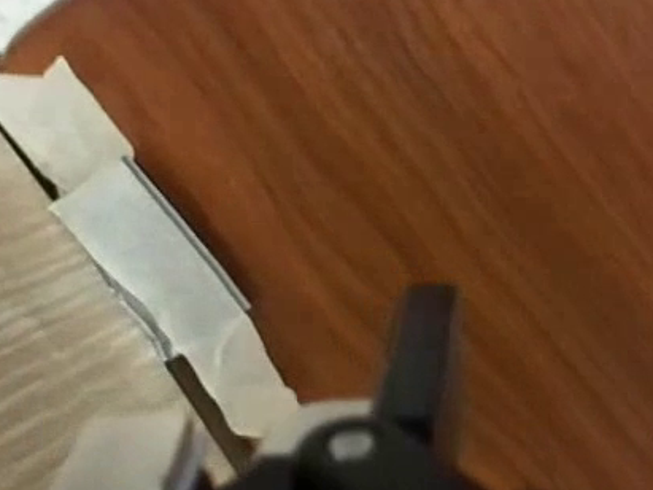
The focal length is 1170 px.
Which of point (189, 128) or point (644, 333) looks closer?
point (644, 333)

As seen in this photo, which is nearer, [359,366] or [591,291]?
[591,291]

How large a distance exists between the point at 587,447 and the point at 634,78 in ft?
0.299

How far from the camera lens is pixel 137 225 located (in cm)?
29.9

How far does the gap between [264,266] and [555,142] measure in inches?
3.11

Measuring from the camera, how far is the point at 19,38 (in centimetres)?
29.7

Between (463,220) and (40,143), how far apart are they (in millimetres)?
100

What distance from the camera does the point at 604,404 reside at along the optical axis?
27.7 cm

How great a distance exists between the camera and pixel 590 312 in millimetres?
273

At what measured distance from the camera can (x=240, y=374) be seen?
11.99 inches

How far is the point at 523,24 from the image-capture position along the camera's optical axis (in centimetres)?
26.2

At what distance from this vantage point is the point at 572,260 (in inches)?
10.70

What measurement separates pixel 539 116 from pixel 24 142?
0.120 metres

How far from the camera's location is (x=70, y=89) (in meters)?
0.292

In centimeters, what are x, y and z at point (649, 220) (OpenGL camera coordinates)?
(7.5, 0.5, -26.4)

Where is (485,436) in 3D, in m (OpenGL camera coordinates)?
(0.039, -0.047, -0.289)

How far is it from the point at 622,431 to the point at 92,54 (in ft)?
0.512

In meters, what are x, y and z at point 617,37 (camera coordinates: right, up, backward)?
(0.065, 0.047, -0.256)

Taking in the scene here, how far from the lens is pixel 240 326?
0.987 ft

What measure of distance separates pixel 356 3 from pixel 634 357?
0.106 m
